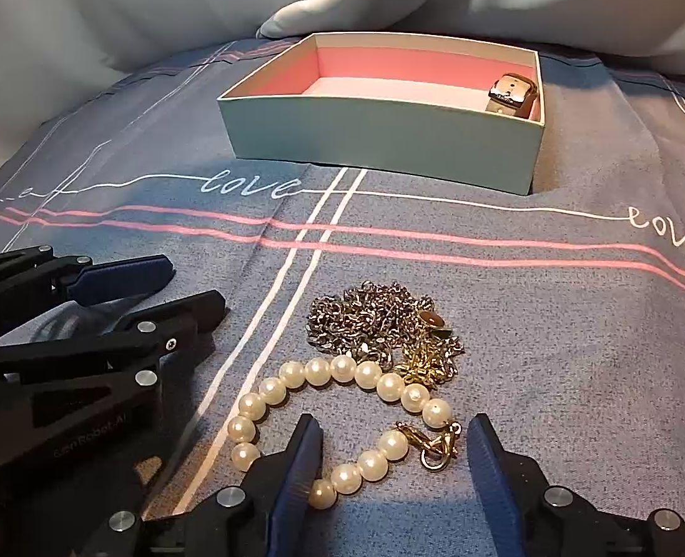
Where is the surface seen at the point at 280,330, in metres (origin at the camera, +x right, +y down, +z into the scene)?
(-0.026, 0.021, 0.155)

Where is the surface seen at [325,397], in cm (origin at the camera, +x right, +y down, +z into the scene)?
(-0.7, 4.1, 12.9)

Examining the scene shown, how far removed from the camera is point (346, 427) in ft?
0.39

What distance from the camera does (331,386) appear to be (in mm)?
132

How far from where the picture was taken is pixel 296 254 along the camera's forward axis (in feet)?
0.61

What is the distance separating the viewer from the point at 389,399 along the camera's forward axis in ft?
0.40

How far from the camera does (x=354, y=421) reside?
0.396ft

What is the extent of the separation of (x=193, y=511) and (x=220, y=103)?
0.23 metres

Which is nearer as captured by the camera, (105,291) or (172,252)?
(105,291)

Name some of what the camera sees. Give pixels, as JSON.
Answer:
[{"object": "gold chain", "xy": [430, 362]}, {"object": "pearl bracelet", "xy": [330, 414]}]

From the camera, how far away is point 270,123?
0.743ft

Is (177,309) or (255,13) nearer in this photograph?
(177,309)

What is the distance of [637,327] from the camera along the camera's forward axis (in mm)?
121

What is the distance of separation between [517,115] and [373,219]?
9.6 centimetres

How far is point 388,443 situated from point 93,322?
15.9cm

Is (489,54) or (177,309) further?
(489,54)

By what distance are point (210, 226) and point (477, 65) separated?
0.809 ft

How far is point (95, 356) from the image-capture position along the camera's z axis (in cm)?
10.0
